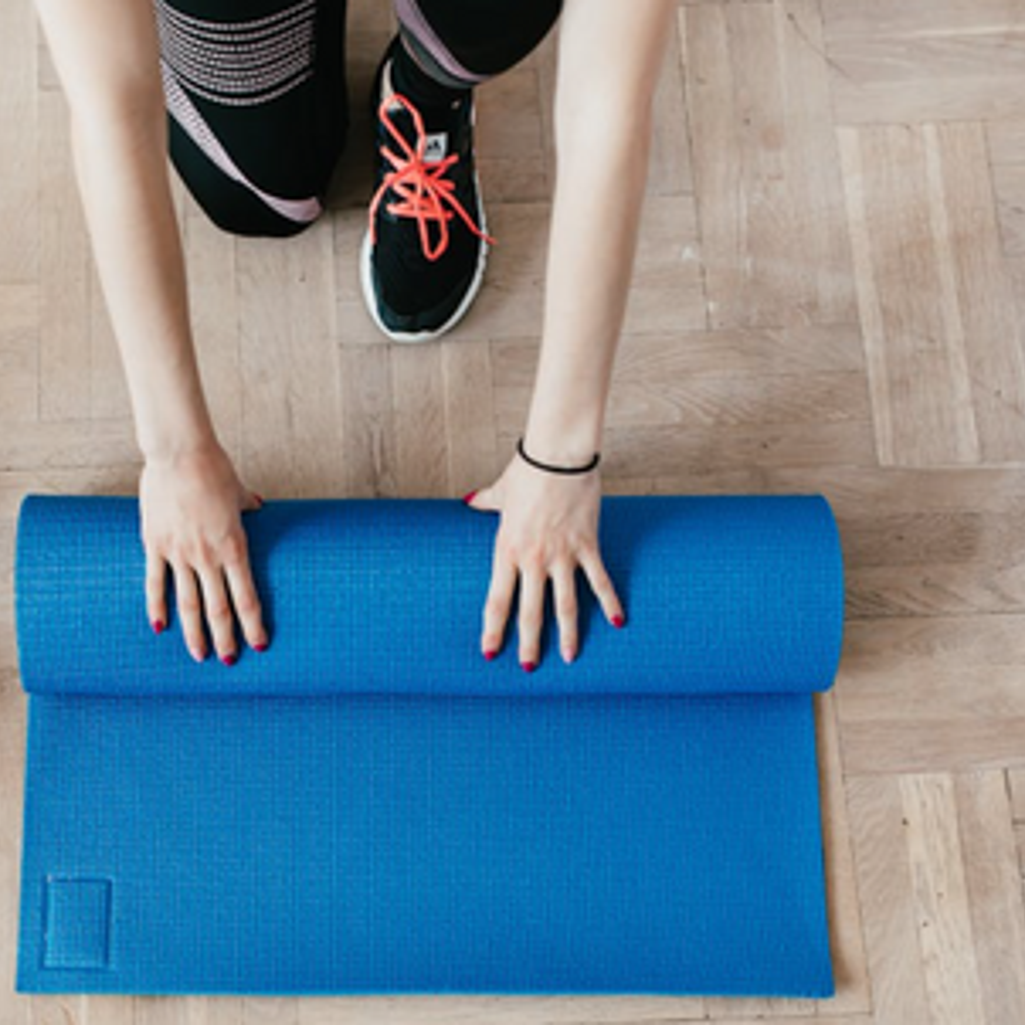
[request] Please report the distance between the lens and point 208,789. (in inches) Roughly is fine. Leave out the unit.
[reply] 57
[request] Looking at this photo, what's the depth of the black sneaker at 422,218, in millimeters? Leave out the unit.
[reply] 1523
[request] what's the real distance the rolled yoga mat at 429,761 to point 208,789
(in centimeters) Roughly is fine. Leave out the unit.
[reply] 17
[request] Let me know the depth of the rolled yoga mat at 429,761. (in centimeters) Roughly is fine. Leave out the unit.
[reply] 145
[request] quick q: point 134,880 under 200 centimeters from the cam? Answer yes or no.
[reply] yes
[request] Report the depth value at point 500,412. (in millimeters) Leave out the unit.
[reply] 1563
